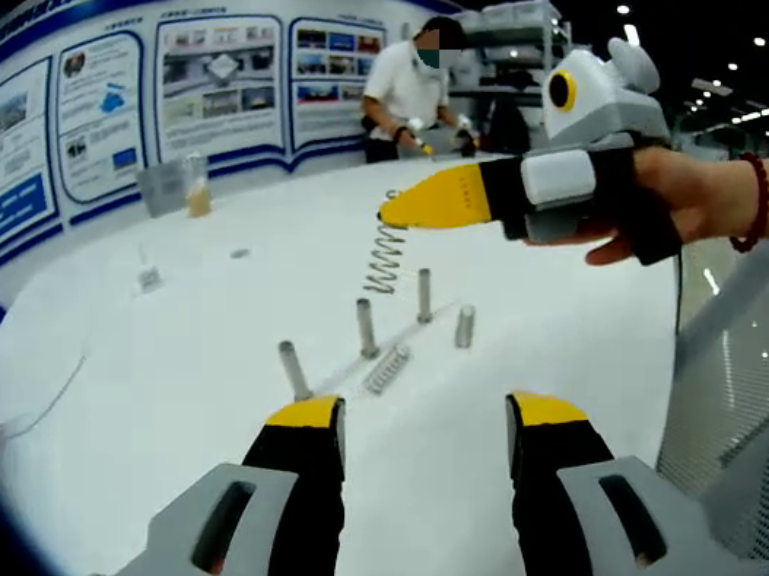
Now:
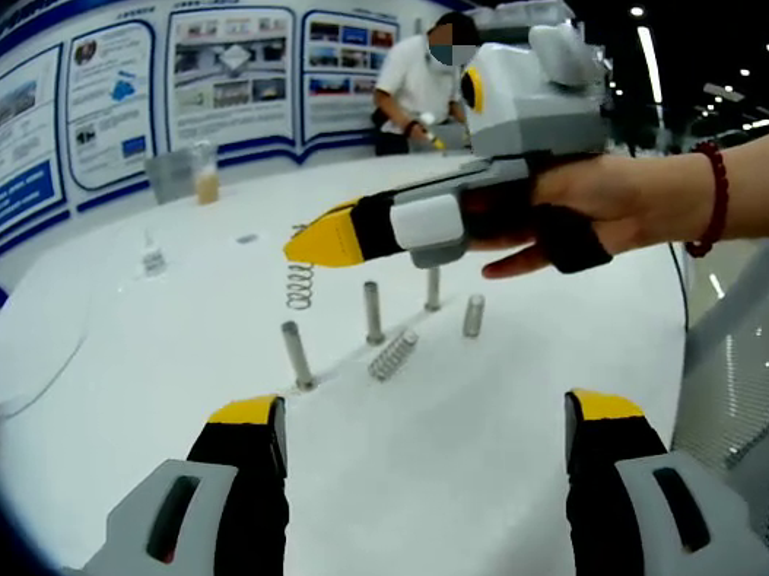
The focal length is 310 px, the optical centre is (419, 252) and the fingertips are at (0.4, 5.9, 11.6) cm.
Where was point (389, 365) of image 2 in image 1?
[384, 378]
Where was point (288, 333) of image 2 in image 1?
[284, 352]
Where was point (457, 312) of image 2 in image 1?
[449, 324]
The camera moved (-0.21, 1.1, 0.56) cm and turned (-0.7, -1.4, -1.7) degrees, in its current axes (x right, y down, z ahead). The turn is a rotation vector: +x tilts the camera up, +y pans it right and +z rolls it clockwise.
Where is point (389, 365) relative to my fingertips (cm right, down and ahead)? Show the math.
Same point in image 1: (384, 378)
Lens distortion: small
Corrected for the turn = (384, 378) rotated by (0.7, 1.4, 1.7) degrees = (388, 372)
Parallax in y = 372 - 365 = 7 px, too small to triangulate
Depth ≈ 23.0 cm
Right of the camera ≈ -2.4 cm
Down from the camera ≈ 8.8 cm
From the fingertips = (right, down, depth) - fingertips = (-2.4, 8.8, 23.0) - (0.4, 5.9, 11.6) = (-2.8, 2.9, 11.4) cm
Between the fingers? no
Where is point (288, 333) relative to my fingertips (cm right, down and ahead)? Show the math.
Same point in image 1: (284, 352)
Lens distortion: too large to triangulate
Depth ≈ 18.5 cm
Right of the camera ≈ -8.6 cm
Down from the camera ≈ 5.3 cm
From the fingertips = (right, down, depth) - fingertips = (-8.6, 5.3, 18.5) - (0.4, 5.9, 11.6) = (-9.0, -0.6, 6.9) cm
Between the fingers? no
